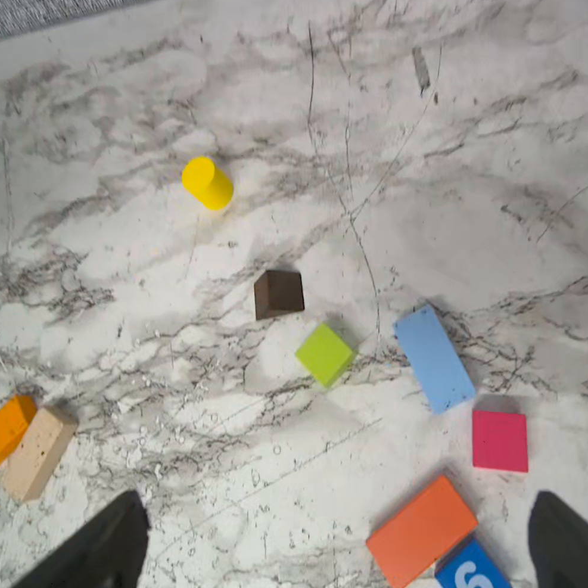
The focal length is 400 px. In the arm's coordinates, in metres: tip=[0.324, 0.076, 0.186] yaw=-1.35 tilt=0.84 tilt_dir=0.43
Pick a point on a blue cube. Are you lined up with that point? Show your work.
Blue cube: pixel (476, 586)
Spot straight below the gripper: (397, 470)
Error right in the picture ≈ 0.040 m
Error up in the picture ≈ -0.054 m
Picture right, in the arm's axes = (cos(yaw), sin(yaw)) = (cos(-1.35), sin(-1.35)) = (0.219, -0.976)
Picture up, in the arm's axes = (-sin(yaw), cos(yaw)) = (0.976, 0.219)
Move = error right × picture right + error up × picture up = 0.040 × (0.219, -0.976) + (-0.054) × (0.976, 0.219) = (-0.044, -0.051) m
New position = tip + move = (0.324, 0.076) + (-0.044, -0.051) = (0.280, 0.025) m
Length of the move = √((-0.044)² + (-0.051)²) = 0.067 m
Lined up (within 0.02 m)? 0.067 ≥ 0.02, so no
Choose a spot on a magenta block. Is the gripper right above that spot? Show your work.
Magenta block: pixel (500, 429)
Spot straight below the gripper: (397, 470)
Error right in the picture ≈ 0.062 m
Error up in the picture ≈ 0.021 m
Picture right, in the arm's axes = (cos(yaw), sin(yaw)) = (cos(-1.35), sin(-1.35)) = (0.219, -0.976)
Picture up, in the arm's axes = (-sin(yaw), cos(yaw)) = (0.976, 0.219)
Move = error right × picture right + error up × picture up = 0.062 × (0.219, -0.976) + 0.021 × (0.976, 0.219) = (0.034, -0.056) m
New position = tip + move = (0.324, 0.076) + (0.034, -0.056) = (0.358, 0.020) m
Length of the move = √(0.034² + (-0.056)²) = 0.066 m
Lined up (within 0.02 m)? 0.066 ≥ 0.02, so no
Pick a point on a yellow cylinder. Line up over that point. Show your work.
Yellow cylinder: pixel (207, 181)
Spot straight below the gripper: (397, 470)
Error right in the picture ≈ -0.134 m
Error up in the picture ≈ 0.197 m
Picture right, in the arm's axes = (cos(yaw), sin(yaw)) = (cos(-1.35), sin(-1.35)) = (0.219, -0.976)
Picture up, in the arm's axes = (-sin(yaw), cos(yaw)) = (0.976, 0.219)
Move = error right × picture right + error up × picture up = -0.134 × (0.219, -0.976) + 0.197 × (0.976, 0.219) = (0.163, 0.174) m
New position = tip + move = (0.324, 0.076) + (0.163, 0.174) = (0.487, 0.250) m
Length of the move = √(0.163² + 0.174²) = 0.238 m
Lined up to begin with (within 0.02 m)? 0.238 ≥ 0.02, so no
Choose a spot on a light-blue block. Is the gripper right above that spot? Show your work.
Light-blue block: pixel (421, 335)
Spot straight below the gripper: (397, 470)
Error right in the picture ≈ 0.021 m
Error up in the picture ≈ 0.076 m
Picture right, in the arm's axes = (cos(yaw), sin(yaw)) = (cos(-1.35), sin(-1.35)) = (0.219, -0.976)
Picture up, in the arm's axes = (-sin(yaw), cos(yaw)) = (0.976, 0.219)
Move = error right × picture right + error up × picture up = 0.021 × (0.219, -0.976) + 0.076 × (0.976, 0.219) = (0.079, -0.004) m
New position = tip + move = (0.324, 0.076) + (0.079, -0.004) = (0.403, 0.072) m
Length of the move = √(0.079² + (-0.004)²) = 0.079 m
Lined up (within 0.02 m)? 0.079 ≥ 0.02, so no
